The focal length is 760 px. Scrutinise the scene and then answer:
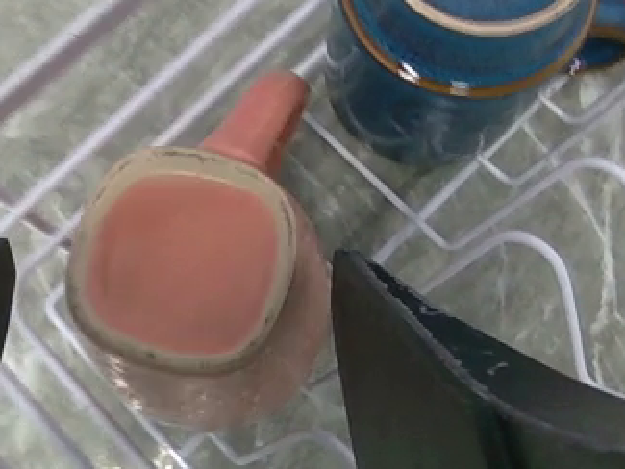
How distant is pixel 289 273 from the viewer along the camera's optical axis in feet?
0.47

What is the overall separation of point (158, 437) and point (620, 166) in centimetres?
18.4

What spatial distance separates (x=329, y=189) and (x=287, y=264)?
128 millimetres

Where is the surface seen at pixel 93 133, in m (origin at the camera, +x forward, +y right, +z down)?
(0.265, -0.080, -0.037)

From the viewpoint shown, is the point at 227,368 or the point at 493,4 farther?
the point at 493,4

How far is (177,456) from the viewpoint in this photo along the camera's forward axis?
0.817 feet

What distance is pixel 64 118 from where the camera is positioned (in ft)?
0.87

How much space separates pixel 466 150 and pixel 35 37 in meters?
0.16

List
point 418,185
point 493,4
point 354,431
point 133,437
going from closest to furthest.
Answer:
point 354,431, point 493,4, point 133,437, point 418,185

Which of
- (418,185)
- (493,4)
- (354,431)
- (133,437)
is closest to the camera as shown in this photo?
(354,431)

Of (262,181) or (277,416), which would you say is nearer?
(262,181)

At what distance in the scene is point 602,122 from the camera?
281 millimetres

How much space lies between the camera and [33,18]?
0.27 m

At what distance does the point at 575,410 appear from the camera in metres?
0.08

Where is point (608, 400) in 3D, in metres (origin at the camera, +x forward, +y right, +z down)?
(0.084, 0.030, 0.017)

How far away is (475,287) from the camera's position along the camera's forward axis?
26.7cm

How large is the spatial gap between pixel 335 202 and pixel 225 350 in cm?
13.5

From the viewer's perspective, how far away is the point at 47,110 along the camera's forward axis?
265 mm

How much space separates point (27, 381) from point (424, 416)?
0.19 meters

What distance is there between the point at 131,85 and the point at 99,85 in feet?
0.04

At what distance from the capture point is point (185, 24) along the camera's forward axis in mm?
276

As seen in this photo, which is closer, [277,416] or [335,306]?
[335,306]

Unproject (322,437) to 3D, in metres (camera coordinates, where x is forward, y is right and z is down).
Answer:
(0.254, 0.002, 0.066)
